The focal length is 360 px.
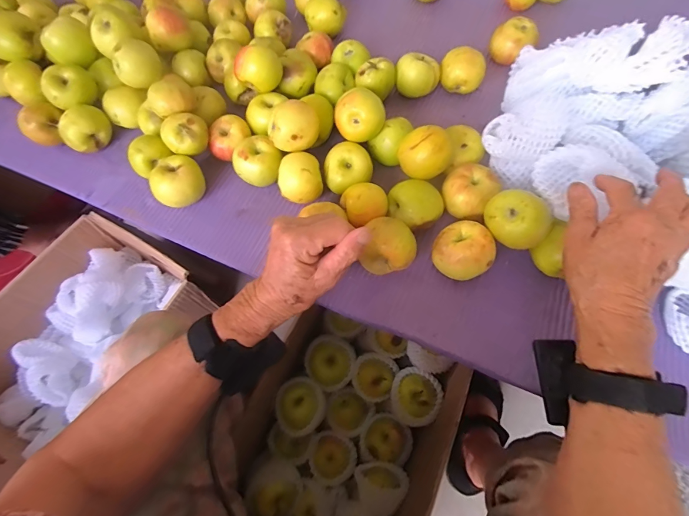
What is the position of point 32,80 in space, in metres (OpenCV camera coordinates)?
(-0.464, -0.264, 0.491)

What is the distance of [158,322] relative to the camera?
36.6 cm

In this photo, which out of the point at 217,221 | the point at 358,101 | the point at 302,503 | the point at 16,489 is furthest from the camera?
the point at 302,503

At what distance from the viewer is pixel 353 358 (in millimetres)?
652

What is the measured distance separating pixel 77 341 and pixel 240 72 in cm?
55.8

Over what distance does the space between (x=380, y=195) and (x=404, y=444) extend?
1.494 ft

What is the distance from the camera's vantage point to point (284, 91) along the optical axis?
1.633 ft

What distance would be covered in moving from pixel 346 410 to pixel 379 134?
481mm

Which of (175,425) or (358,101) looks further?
(358,101)

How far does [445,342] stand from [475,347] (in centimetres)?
3.0

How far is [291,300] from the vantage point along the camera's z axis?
0.31 meters

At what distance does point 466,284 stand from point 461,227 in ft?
0.23

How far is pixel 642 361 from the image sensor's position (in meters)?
0.27

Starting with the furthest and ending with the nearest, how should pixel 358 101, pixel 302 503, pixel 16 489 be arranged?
pixel 302 503, pixel 358 101, pixel 16 489

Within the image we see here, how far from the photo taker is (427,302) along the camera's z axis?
0.41 metres

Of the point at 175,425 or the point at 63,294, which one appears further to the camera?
the point at 63,294

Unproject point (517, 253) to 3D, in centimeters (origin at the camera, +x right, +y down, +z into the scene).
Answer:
(20.0, -0.7, 42.5)

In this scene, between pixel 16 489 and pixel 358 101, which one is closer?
pixel 16 489

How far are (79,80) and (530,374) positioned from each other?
0.66 m

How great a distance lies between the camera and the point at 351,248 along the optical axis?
294mm

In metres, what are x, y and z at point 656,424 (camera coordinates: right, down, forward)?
(0.210, 0.111, 0.260)

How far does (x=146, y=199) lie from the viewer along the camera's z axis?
1.523 feet

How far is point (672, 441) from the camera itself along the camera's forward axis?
1.215ft
